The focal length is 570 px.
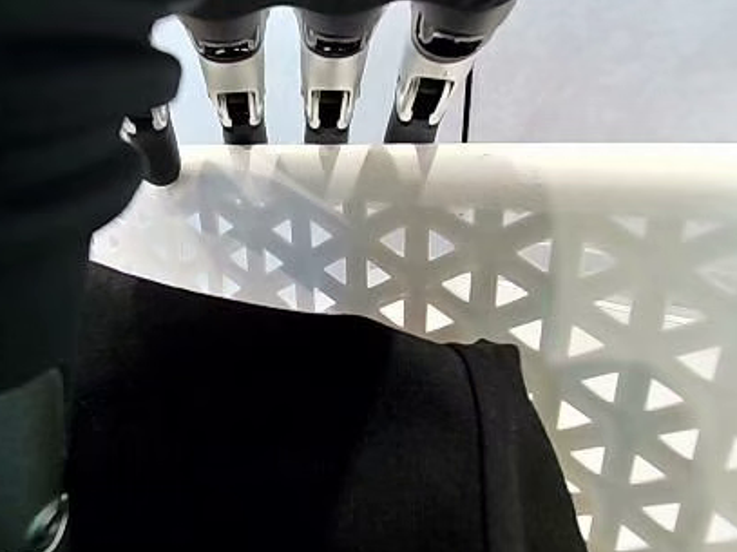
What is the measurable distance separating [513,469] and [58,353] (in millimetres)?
77

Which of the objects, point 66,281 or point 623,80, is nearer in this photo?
point 66,281

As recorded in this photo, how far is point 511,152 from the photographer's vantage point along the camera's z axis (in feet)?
0.39

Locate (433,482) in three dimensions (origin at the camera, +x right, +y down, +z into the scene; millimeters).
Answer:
(11, 36, 100)

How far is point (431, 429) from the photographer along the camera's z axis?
10.7 centimetres

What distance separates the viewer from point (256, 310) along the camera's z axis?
0.413 ft

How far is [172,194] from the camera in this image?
5.61 inches

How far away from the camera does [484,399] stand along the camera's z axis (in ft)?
0.36

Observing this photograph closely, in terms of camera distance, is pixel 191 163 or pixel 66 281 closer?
pixel 66 281

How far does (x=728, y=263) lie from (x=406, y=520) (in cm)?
7.5

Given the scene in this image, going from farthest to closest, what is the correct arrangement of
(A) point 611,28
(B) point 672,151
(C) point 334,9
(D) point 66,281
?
(A) point 611,28, (B) point 672,151, (C) point 334,9, (D) point 66,281

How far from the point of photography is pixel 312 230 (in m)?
0.14

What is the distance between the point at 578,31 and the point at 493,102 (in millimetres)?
65

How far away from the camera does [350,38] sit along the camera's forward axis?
107 millimetres

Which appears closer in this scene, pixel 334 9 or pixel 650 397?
pixel 334 9

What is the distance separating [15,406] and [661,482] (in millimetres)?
137

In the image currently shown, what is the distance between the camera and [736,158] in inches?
4.46

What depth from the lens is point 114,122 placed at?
52 millimetres

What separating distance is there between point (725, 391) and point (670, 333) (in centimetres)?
1.6

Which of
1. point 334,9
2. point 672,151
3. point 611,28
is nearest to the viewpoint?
point 334,9

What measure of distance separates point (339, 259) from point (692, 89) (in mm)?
322

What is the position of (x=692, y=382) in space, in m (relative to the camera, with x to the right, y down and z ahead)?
(0.066, 0.023, 0.128)

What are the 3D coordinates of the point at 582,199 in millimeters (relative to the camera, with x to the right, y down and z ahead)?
(41, -14, 121)
